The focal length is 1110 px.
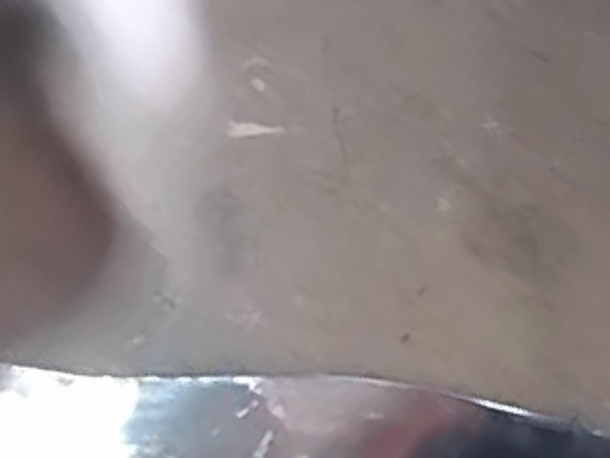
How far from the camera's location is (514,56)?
1.718 feet

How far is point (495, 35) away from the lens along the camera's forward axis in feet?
1.758

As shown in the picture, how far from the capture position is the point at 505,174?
48.1 cm

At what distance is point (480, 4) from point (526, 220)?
5.34 inches

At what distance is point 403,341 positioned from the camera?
43.6cm

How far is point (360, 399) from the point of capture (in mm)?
415

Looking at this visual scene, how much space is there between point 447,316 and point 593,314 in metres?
0.058

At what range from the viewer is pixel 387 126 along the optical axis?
1.669ft

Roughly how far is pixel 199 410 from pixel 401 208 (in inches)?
5.01

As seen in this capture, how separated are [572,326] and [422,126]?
126 millimetres

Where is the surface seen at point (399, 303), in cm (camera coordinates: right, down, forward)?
(3.8, 3.0, 44.6)

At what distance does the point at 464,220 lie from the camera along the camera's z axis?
0.468 m

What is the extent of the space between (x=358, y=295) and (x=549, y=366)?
83 millimetres

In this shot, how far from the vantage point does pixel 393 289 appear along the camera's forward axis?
1.479 feet

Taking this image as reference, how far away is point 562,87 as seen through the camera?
510 millimetres

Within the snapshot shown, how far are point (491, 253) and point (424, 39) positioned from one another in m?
0.132

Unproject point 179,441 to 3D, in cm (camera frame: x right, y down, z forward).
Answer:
(-4.5, 7.8, 40.9)

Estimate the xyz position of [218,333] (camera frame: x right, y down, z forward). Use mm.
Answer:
(-34, 42, 443)
